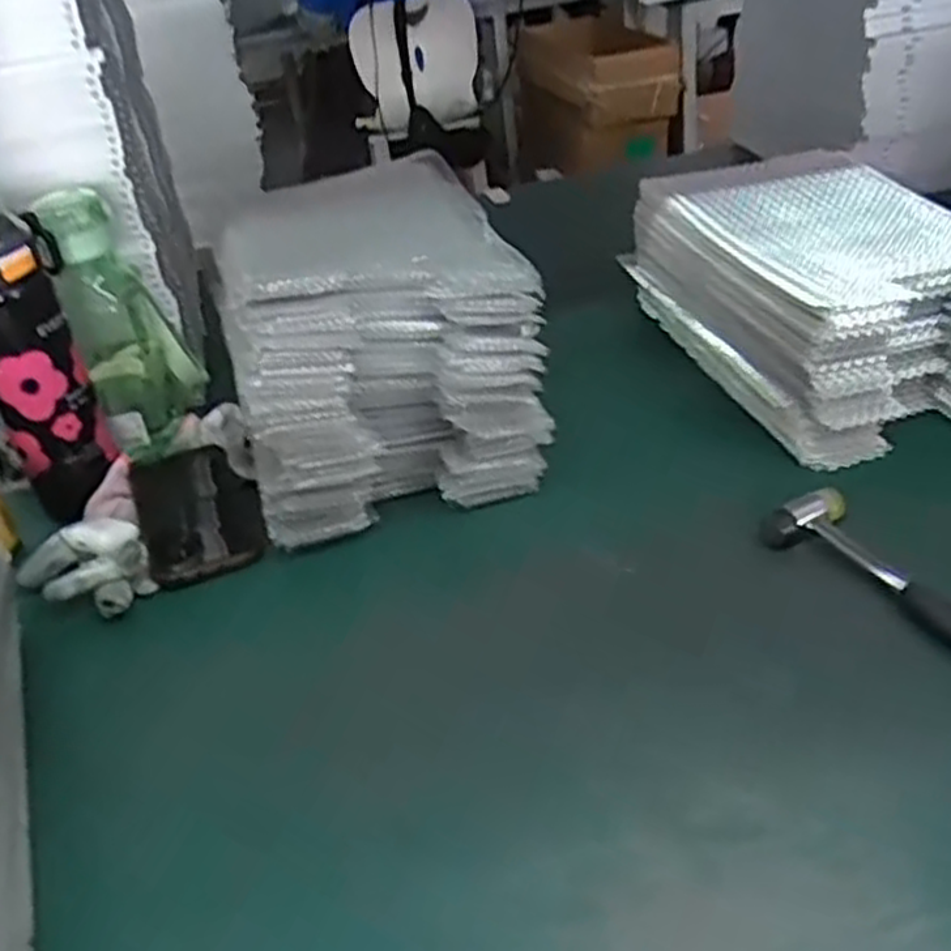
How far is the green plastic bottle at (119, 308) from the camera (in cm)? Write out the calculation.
Edge pixels: (64, 189), (180, 452)
Actual size ≈ 24.2 cm
Size in the image = √((180 − 64)² + (452 − 189)²) = 287 px
Focal length ≈ 950 px
Distance from the camera = focal length × actual size ÷ size in the image = 950 × 24.2 ÷ 287 = 80.1 cm
